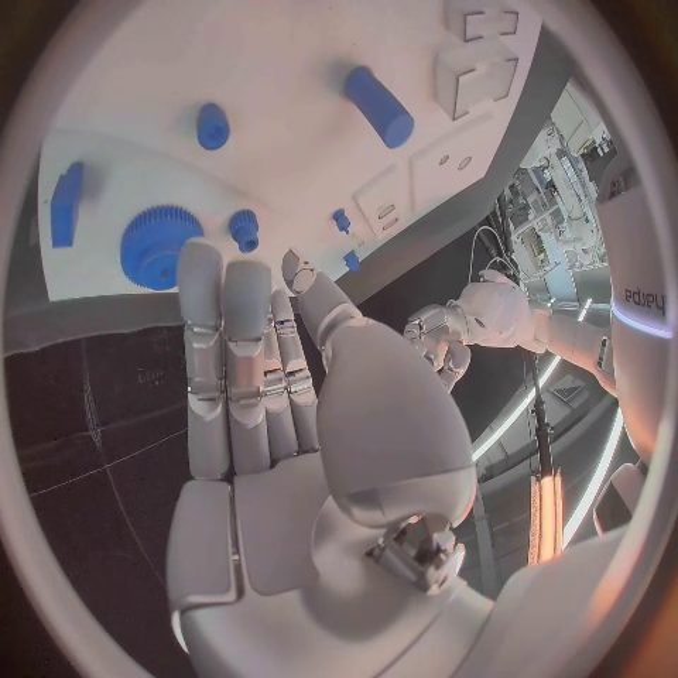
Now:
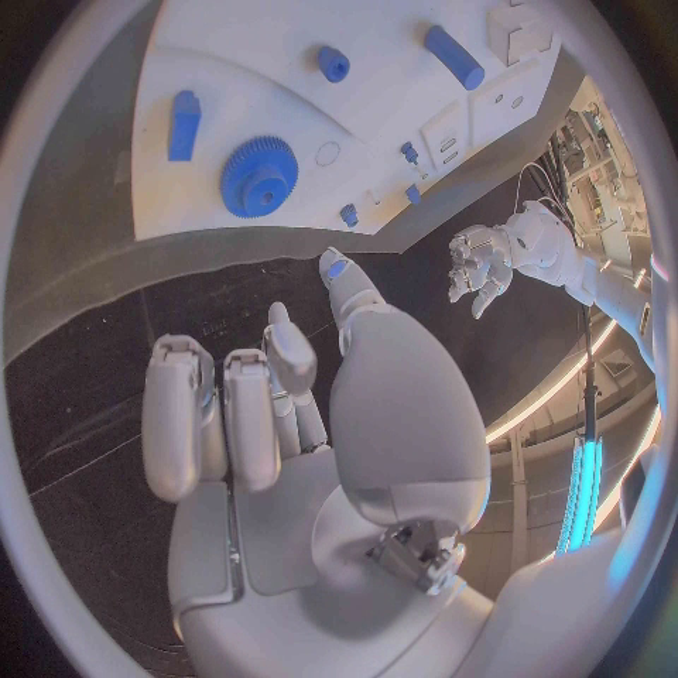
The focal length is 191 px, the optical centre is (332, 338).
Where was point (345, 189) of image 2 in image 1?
[271, 259]
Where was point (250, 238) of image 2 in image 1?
[167, 304]
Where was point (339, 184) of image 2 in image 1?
[262, 253]
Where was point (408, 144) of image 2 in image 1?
[341, 211]
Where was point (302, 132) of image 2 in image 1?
[208, 200]
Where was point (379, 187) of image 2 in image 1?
[310, 255]
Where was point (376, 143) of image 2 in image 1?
[301, 211]
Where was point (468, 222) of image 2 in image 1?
[412, 283]
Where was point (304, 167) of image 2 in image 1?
[216, 237]
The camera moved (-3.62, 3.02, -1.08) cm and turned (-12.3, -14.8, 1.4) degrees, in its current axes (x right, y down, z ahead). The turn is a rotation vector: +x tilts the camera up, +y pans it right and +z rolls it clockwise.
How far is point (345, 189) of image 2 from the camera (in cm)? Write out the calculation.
Same point in image 1: (271, 259)
Lens distortion: too large to triangulate
Depth ≈ 20.3 cm
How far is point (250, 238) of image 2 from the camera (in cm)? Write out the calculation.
Same point in image 1: (167, 304)
Lens distortion: too large to triangulate
Depth ≈ 19.5 cm
